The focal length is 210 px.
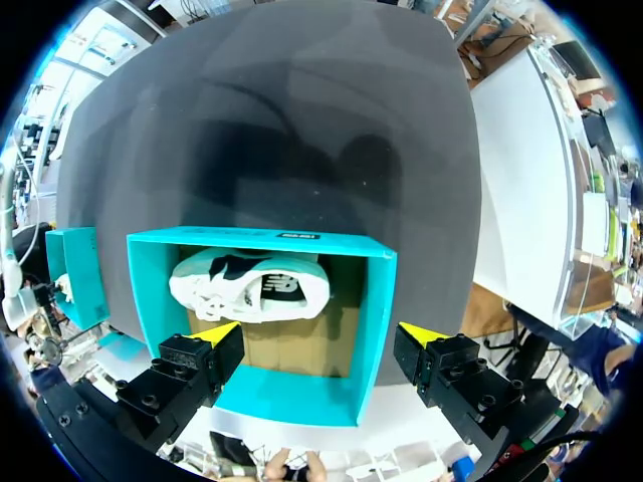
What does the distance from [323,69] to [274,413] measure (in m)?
0.63

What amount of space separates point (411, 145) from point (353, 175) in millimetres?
125

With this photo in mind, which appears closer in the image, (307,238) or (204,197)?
(307,238)

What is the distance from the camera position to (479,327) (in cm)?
112.9

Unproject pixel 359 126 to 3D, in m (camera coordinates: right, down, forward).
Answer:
(0.067, -0.207, 0.322)

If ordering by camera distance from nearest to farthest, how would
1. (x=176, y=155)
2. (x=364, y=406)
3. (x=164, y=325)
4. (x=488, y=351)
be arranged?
(x=364, y=406), (x=164, y=325), (x=176, y=155), (x=488, y=351)

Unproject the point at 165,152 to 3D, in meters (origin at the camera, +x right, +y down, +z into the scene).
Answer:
(-0.336, -0.203, 0.337)

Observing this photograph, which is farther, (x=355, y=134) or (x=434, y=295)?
(x=434, y=295)

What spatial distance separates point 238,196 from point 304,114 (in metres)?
0.19

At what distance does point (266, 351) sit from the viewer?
1.252 ft

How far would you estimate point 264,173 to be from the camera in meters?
0.34

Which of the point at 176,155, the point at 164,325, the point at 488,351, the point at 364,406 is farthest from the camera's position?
the point at 488,351

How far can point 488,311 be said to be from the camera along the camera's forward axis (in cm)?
110.8

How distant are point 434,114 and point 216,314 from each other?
20.28 inches

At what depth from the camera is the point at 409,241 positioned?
34.8 cm

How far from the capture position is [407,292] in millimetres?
362

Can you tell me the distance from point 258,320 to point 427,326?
32.6 centimetres

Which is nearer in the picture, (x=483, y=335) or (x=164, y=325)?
(x=164, y=325)

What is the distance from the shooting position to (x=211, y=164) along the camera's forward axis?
0.34m

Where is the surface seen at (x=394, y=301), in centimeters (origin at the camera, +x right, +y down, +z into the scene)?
(13.6, 10.3, 36.5)

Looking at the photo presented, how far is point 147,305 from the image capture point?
258 mm

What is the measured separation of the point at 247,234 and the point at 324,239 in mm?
102

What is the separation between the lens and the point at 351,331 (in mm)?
371
